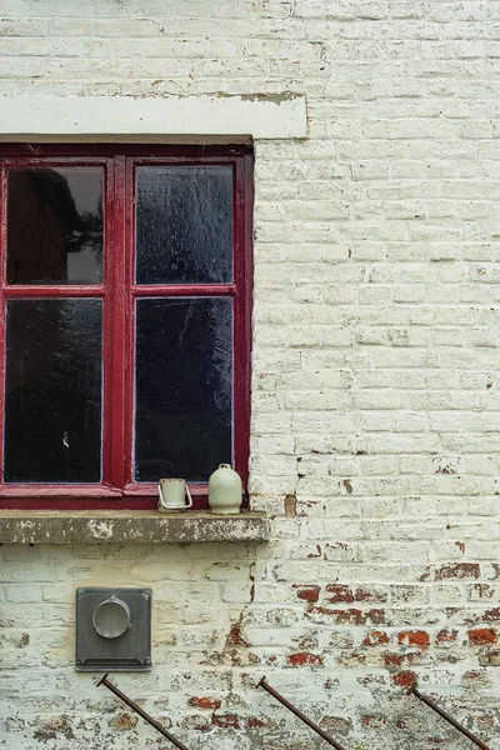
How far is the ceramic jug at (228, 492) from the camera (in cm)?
350.2
